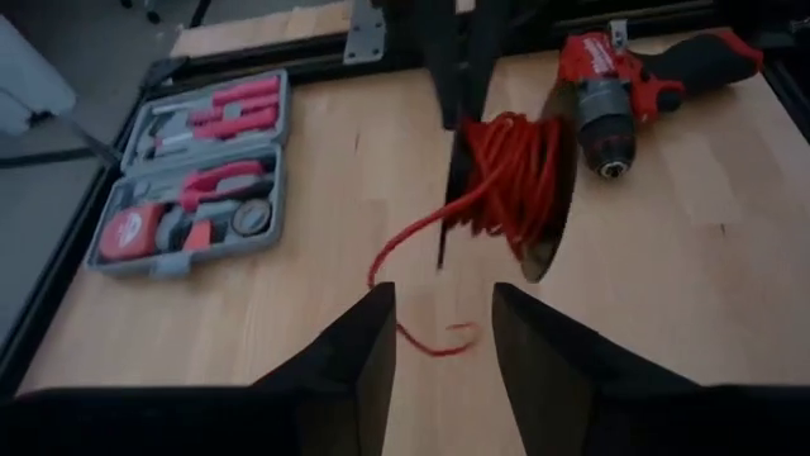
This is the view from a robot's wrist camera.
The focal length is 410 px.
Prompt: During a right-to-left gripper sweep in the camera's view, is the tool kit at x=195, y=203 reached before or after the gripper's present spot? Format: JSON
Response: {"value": "after"}

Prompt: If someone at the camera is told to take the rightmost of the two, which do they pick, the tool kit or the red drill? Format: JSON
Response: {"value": "the red drill"}

